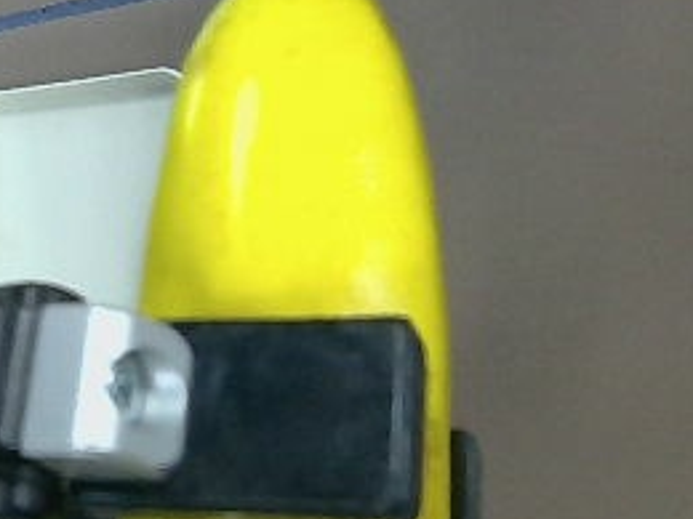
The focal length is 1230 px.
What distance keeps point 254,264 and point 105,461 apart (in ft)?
0.093

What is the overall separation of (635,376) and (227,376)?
1.204 feet

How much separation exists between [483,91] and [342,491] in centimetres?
42.4

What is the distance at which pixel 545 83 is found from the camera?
0.515 meters

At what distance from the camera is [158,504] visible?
0.425 ft

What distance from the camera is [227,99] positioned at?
14.5 centimetres

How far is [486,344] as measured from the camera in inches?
20.41

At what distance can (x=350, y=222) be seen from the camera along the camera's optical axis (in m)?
0.140

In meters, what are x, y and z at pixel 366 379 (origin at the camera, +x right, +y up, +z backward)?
(0.002, -0.012, -0.127)

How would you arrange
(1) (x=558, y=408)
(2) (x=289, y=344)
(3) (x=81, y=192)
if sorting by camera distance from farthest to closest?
(3) (x=81, y=192)
(1) (x=558, y=408)
(2) (x=289, y=344)

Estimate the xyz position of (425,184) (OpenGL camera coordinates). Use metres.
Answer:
(0.009, 0.009, -0.149)

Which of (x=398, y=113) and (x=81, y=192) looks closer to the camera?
(x=398, y=113)

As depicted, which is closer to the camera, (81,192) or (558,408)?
(558,408)

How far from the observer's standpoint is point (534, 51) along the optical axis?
1.709 ft

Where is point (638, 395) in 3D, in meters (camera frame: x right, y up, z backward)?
(0.105, -0.050, -0.475)

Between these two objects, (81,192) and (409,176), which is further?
(81,192)

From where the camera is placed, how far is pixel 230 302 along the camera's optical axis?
0.452ft

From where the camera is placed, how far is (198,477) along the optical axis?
128 mm

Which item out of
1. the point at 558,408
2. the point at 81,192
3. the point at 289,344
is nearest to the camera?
the point at 289,344

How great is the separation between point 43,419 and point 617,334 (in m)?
0.389

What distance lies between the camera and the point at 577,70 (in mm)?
507

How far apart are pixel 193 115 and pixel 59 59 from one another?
62.0 centimetres

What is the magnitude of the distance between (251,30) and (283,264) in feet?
0.103
